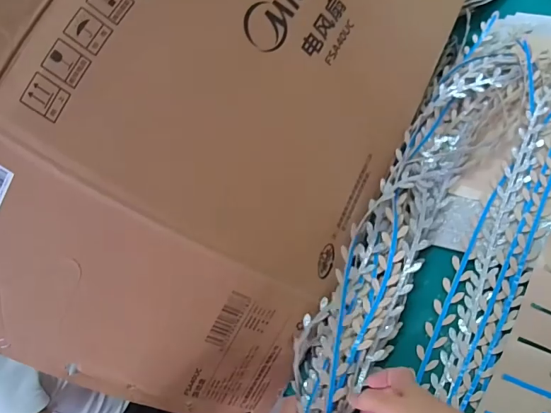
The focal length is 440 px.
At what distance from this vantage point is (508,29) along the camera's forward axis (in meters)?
0.65

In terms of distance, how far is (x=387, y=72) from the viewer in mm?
537

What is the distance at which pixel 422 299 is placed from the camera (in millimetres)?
502

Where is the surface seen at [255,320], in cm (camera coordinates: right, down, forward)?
(-2.5, 12.9, 48.8)

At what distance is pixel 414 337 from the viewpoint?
48.5cm

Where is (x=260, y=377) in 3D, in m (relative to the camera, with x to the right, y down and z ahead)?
(-0.026, 0.209, 0.513)

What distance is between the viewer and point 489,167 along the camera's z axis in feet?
1.74

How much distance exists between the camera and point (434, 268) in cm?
51.9

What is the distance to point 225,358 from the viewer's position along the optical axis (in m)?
0.48

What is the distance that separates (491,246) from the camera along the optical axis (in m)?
0.47

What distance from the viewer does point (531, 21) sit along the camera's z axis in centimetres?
63.6

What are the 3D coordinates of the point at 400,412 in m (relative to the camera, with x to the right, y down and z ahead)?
(0.104, 0.183, 0.343)
